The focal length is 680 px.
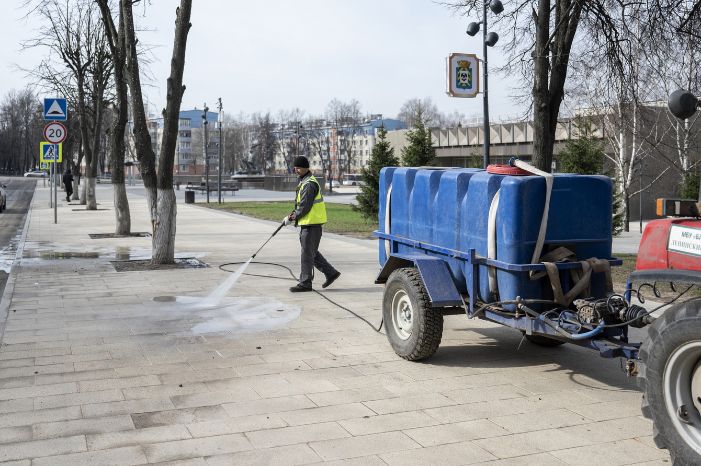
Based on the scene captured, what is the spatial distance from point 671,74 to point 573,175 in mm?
8511

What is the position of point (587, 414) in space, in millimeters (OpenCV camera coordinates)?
(1603, 1225, 4661)

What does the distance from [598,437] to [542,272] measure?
1243 millimetres

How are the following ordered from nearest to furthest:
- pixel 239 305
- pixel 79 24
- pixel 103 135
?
1. pixel 239 305
2. pixel 79 24
3. pixel 103 135

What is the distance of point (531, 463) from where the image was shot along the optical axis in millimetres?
3845

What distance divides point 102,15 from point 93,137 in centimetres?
1280

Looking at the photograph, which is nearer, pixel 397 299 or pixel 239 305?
pixel 397 299

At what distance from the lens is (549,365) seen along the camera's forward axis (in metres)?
5.85

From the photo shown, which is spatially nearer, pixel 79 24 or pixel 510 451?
pixel 510 451

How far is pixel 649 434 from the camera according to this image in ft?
14.2

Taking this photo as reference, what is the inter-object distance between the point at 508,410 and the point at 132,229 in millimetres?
17002

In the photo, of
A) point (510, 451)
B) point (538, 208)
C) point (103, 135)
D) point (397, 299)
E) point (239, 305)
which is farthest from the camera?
point (103, 135)

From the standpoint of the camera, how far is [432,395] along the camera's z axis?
5.00 metres

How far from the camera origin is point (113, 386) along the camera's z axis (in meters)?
5.17

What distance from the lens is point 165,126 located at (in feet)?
37.2

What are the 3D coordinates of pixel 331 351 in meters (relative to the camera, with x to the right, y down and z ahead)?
(-0.17, 1.08, 6.24)

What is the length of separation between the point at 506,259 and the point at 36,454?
132 inches

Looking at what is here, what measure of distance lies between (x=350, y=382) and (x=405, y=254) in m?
1.45

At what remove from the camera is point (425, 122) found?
22.3 meters

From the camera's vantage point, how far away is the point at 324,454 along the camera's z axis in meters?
3.92

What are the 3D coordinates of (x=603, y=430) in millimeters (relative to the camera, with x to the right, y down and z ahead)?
(1600, 1250, 4357)

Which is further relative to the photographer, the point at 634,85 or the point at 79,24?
the point at 79,24

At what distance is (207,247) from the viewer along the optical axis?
14.9 m
